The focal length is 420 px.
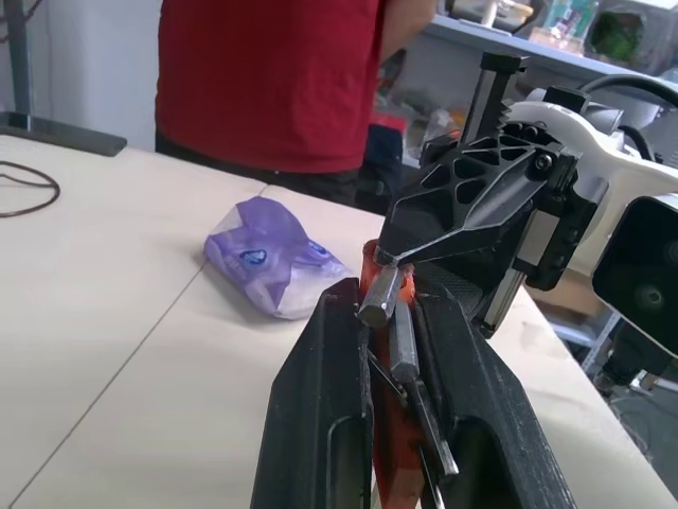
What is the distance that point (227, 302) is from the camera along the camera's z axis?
34.4 centimetres

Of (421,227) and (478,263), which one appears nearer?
(421,227)

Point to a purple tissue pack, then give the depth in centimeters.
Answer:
(273, 267), 34.0 centimeters

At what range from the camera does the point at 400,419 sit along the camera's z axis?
2.60 inches

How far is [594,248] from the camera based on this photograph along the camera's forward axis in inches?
5.66

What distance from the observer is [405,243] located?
0.270 feet

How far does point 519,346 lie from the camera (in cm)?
42.3

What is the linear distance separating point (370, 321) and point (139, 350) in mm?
250

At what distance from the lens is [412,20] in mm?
686

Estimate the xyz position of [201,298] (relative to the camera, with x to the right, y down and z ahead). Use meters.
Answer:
(-0.113, 0.035, 0.340)

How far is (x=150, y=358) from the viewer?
0.27 meters

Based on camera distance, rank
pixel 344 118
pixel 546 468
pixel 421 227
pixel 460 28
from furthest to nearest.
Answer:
pixel 460 28 > pixel 344 118 > pixel 421 227 > pixel 546 468

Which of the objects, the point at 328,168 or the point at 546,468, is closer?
the point at 546,468

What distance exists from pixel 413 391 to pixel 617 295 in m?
0.11

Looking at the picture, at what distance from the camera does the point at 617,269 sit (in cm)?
13.7

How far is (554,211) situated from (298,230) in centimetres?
25.9

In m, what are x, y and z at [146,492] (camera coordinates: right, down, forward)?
(-0.092, 0.113, 0.196)

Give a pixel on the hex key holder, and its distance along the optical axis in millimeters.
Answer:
(384, 423), 68 millimeters

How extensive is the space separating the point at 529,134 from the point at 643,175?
1.48 inches
